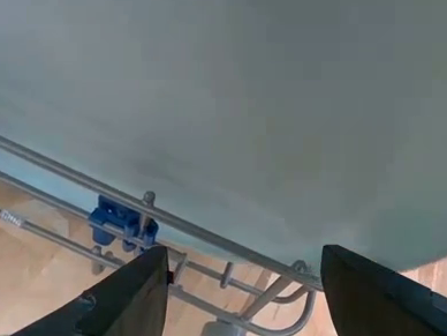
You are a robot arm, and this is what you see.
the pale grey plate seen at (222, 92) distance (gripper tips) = 0.05m.
